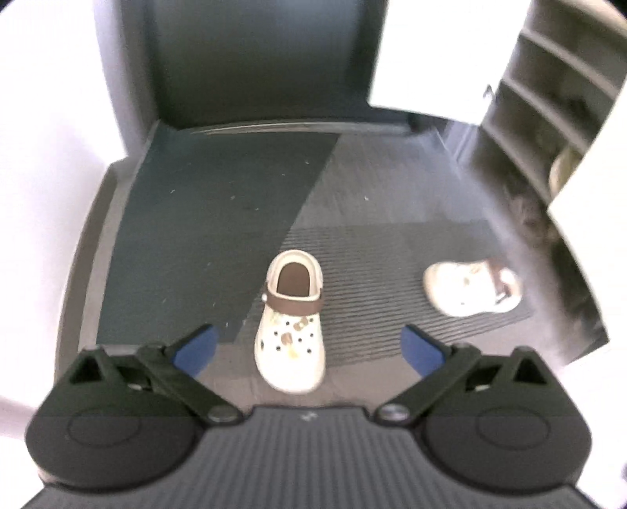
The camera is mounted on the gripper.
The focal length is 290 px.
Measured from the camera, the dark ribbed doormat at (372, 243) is 626mm away.
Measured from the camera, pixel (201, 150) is 743mm away.
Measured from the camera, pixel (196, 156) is 725mm away.
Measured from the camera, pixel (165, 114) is 739mm away.
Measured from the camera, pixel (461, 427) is 53mm away.
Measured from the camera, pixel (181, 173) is 683mm away.
